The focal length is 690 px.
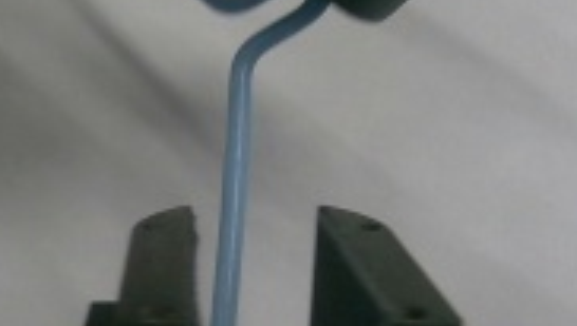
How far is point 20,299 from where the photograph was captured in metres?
0.156

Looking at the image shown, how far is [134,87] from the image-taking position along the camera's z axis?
0.187 metres

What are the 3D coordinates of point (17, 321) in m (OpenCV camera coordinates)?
(-0.064, 0.037, 0.154)

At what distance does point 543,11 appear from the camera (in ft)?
0.663

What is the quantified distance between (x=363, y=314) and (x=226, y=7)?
13.0cm

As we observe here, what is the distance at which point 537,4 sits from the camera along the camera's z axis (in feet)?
0.665

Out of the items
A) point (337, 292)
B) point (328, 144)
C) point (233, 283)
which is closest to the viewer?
point (337, 292)

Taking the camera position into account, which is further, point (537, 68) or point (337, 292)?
point (537, 68)

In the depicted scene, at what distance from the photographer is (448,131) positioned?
0.182 metres

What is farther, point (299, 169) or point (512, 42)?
point (512, 42)

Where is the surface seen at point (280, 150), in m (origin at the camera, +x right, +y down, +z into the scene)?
(-0.003, -0.003, 0.178)

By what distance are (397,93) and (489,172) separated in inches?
1.22

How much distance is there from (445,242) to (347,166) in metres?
0.030

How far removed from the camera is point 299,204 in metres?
0.171

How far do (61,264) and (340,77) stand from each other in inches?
3.45

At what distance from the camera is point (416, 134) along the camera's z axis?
0.597 ft

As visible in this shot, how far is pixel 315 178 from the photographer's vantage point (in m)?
0.175

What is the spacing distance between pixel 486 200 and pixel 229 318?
68 millimetres

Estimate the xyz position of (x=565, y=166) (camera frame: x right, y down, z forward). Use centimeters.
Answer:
(6.6, 0.1, 17.9)

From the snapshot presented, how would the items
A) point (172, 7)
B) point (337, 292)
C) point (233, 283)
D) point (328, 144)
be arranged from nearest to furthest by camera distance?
point (337, 292) < point (233, 283) < point (328, 144) < point (172, 7)

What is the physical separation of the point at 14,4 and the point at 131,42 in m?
0.039

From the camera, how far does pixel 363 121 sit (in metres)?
0.183

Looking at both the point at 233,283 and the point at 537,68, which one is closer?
the point at 233,283
